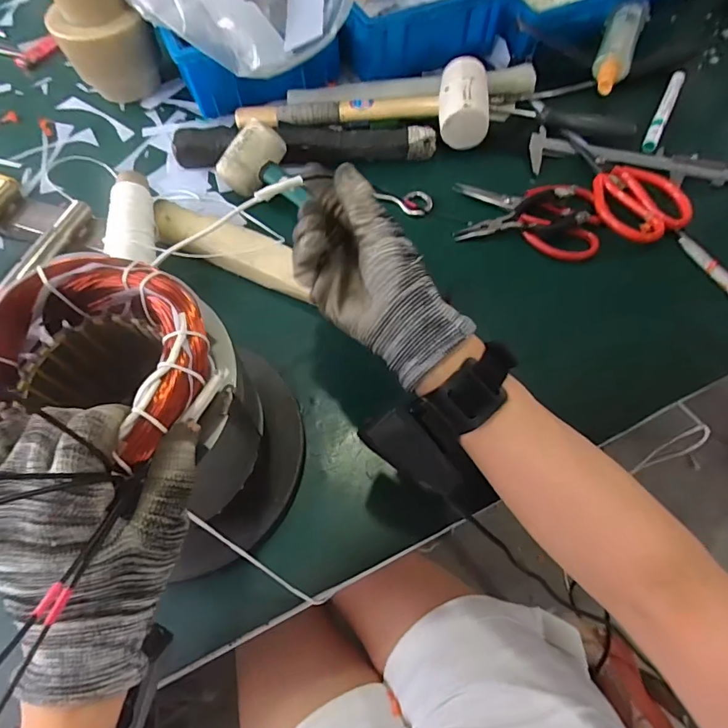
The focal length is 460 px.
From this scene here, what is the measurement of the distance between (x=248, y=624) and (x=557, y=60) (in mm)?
647

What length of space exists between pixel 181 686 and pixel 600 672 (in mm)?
793

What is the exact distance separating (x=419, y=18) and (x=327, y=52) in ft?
0.369

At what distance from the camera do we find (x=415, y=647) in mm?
477

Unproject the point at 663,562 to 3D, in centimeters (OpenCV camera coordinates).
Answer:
(17.8, 11.8, 27.5)

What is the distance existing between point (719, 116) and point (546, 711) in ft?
2.316

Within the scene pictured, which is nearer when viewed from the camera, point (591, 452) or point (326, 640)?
point (591, 452)

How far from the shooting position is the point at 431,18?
53.2cm

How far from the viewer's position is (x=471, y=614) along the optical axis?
478 millimetres

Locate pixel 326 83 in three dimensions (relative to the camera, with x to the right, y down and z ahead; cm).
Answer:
(-4.7, -35.6, 58.8)

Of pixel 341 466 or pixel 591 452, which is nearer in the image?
pixel 591 452

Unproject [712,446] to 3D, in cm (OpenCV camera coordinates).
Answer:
(82.8, 19.7, 110.0)

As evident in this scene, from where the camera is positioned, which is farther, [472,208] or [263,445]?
[472,208]

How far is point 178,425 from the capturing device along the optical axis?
231 millimetres

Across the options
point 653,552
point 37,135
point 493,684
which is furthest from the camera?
point 37,135

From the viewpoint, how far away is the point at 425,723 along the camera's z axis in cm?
44.3

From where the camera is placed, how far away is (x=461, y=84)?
0.497 meters

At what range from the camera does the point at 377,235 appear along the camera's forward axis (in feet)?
0.963

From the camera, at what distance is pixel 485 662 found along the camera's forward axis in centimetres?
44.8

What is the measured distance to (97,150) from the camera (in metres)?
0.560

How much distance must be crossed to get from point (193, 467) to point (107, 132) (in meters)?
0.528

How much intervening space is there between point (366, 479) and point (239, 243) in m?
0.260

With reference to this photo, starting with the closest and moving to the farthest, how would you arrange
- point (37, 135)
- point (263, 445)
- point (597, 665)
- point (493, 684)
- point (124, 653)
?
point (124, 653) → point (263, 445) → point (493, 684) → point (597, 665) → point (37, 135)
